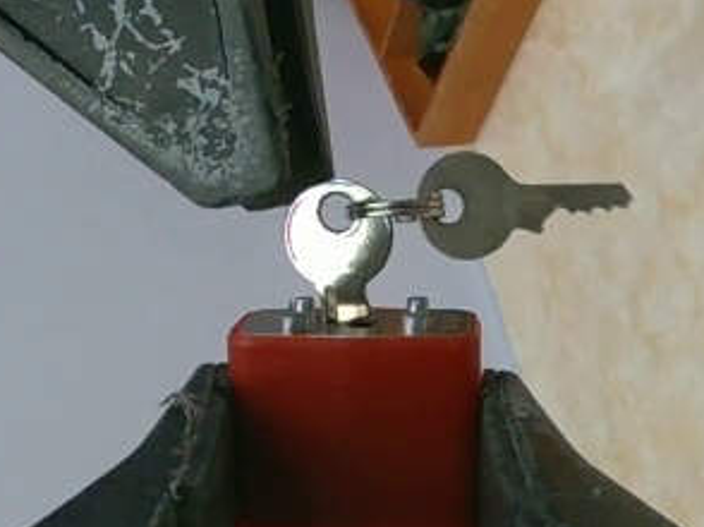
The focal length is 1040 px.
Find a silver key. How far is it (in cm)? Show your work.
Position in the image: (338, 255)
Edges: (338, 180), (338, 322)
Size in pixels = 322 - 180 = 142 px
Actual size ≈ 1.9 cm
Distance = focal length * actual size / size in pixels = 1040 * 1.9 / 142 = 13.9 cm
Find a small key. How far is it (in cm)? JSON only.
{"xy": [508, 207], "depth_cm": 14.1}
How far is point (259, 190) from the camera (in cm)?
12.3
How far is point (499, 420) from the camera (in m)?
0.123
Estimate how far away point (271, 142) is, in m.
0.122
